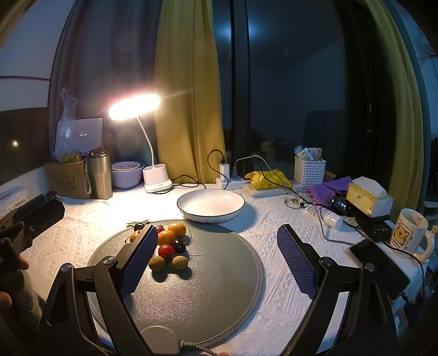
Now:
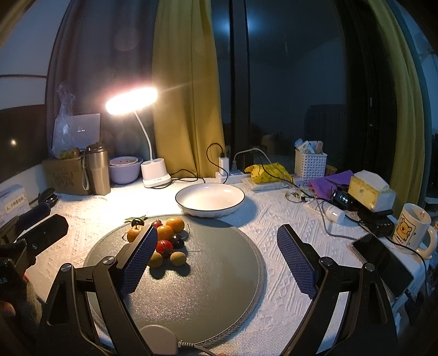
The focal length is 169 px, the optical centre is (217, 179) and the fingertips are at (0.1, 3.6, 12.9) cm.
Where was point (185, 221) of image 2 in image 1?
[186, 226]
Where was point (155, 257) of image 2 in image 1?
[157, 261]
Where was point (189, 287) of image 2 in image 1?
[190, 289]
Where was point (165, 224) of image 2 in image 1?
[167, 229]
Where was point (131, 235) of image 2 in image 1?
[134, 239]
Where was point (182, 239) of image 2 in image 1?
[183, 244]
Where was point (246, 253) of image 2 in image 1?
[246, 257]
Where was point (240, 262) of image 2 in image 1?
[240, 266]
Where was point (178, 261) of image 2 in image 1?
[180, 265]
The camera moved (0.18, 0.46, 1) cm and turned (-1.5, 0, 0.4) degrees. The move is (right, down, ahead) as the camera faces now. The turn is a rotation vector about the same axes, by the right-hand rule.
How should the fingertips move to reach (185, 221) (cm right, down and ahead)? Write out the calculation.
Match in image 1: (186, 226)
Lens distortion: small
Without the rotation = (186, 226) rotated by (1.5, 0, -0.4) degrees = (187, 221)
Parallax in x = 187 - 185 = 2 px, too small to triangulate
Depth: about 36.2 cm
Right of the camera: about -7.1 cm
Down from the camera: about 9.4 cm
Offset = (right, down, depth) - fingertips = (-7.1, 9.4, 36.2) - (0.1, 3.6, 12.9) = (-7.2, 5.8, 23.3) cm
Between the fingers? no
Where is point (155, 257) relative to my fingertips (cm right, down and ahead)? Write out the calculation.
Match in image 1: (157, 261)
Lens distortion: too large to triangulate
Depth: about 22.5 cm
Right of the camera: about -9.4 cm
Down from the camera: about 11.9 cm
Offset = (right, down, depth) - fingertips = (-9.4, 11.9, 22.5) - (0.1, 3.6, 12.9) = (-9.5, 8.3, 9.6) cm
Between the fingers? no
